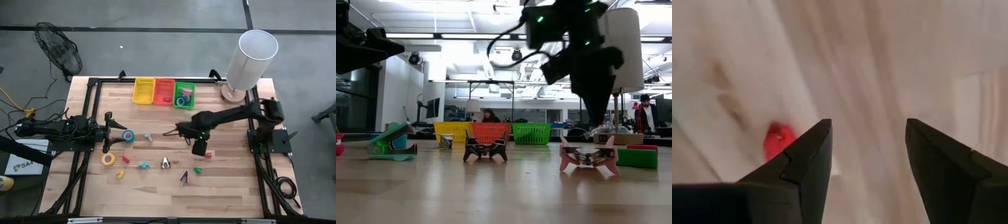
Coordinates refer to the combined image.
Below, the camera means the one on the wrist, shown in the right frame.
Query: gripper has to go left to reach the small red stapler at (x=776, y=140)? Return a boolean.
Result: true
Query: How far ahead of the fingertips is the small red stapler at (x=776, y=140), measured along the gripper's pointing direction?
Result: 0.041 m in the pointing direction.
